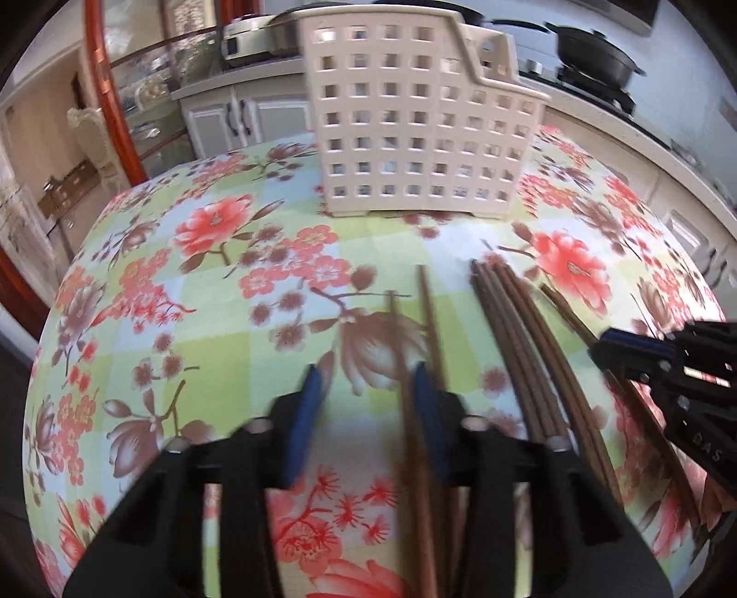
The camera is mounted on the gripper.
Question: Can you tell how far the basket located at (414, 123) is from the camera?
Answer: 14.3 centimeters

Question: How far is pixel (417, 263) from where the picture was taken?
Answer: 17.4 centimeters

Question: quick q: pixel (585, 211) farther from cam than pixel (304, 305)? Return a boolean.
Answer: true

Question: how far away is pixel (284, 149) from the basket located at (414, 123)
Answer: 20.8 centimeters

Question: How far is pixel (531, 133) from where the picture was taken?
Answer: 13.7 centimeters

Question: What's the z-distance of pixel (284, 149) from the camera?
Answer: 29.1 centimeters

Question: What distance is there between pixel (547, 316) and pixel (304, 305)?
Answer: 14.5 centimeters

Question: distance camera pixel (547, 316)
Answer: 14.8 centimeters

